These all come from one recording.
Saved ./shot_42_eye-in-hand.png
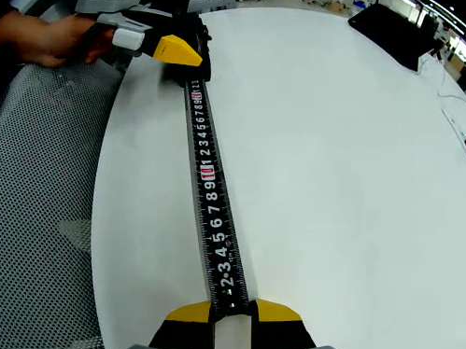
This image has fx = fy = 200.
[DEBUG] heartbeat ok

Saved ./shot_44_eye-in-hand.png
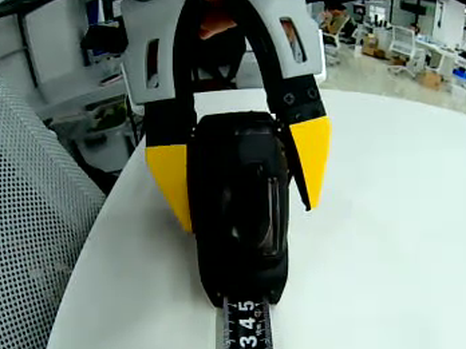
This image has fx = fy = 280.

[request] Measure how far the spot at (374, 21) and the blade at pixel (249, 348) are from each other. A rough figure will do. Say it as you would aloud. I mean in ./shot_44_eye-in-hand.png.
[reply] Five thousand two hundred fifty-six millimetres.
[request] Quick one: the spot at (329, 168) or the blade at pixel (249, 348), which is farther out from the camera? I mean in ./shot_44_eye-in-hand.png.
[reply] The spot at (329, 168).
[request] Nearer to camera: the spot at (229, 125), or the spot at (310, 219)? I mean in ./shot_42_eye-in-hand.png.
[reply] The spot at (310, 219).
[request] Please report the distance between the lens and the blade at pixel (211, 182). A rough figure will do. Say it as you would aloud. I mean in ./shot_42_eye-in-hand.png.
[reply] One hundred thirty-eight millimetres.
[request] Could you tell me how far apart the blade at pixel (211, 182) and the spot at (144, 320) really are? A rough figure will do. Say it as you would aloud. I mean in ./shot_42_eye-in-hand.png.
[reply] One hundred twenty-one millimetres.
